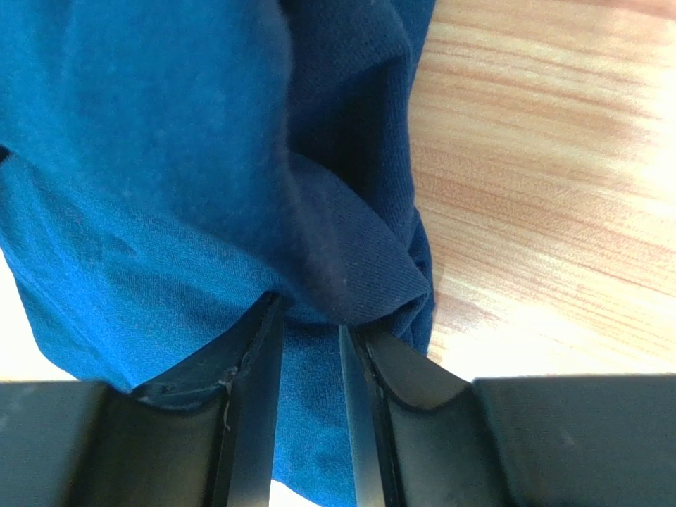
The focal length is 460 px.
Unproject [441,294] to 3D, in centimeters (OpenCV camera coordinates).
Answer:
(3.2, 1.3, 14.1)

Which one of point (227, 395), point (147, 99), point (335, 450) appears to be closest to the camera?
point (227, 395)

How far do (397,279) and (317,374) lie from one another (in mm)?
53

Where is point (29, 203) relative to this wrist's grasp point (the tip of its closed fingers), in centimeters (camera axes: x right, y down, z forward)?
(-11.0, -3.6, 1.9)

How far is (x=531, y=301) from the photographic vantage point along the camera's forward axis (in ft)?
0.42

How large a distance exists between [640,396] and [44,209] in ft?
0.61

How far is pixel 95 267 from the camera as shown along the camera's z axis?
0.17 meters

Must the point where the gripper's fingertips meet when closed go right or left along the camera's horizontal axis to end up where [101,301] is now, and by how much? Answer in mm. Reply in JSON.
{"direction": "left", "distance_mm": 86}

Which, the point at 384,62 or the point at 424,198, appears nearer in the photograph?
the point at 384,62

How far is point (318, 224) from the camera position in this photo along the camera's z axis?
0.11 m

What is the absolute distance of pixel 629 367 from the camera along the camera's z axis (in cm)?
12.7

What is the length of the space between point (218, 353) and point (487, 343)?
0.285 feet

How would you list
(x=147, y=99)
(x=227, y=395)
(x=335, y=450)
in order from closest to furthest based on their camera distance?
(x=227, y=395)
(x=147, y=99)
(x=335, y=450)

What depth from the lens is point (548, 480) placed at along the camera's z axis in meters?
0.03

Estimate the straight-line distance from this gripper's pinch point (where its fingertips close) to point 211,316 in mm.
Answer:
39

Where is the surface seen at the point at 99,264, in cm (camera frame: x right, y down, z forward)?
(-9.0, 0.4, 16.6)

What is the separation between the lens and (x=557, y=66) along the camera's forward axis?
100 mm

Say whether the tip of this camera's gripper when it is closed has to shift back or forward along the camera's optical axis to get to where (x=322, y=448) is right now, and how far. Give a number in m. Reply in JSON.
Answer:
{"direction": "forward", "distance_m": 0.019}

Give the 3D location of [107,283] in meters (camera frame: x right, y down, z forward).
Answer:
(-0.088, 0.011, 0.168)

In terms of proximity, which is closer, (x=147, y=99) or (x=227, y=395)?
(x=227, y=395)

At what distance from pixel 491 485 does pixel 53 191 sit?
173mm

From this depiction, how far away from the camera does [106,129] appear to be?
10.4cm

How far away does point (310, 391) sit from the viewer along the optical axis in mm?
156

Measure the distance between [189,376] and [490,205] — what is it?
0.280 feet

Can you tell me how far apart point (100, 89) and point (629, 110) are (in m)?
0.12

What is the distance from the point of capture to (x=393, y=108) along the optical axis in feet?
0.36
